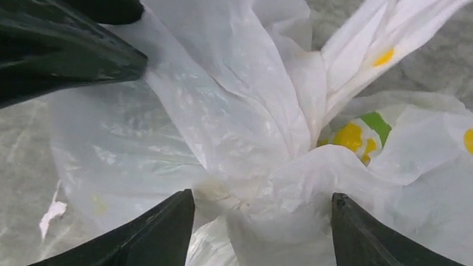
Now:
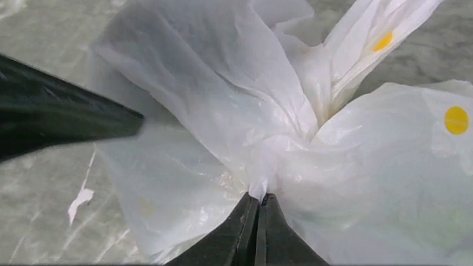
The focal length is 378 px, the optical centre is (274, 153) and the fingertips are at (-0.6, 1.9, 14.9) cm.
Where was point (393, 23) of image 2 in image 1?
[395, 39]
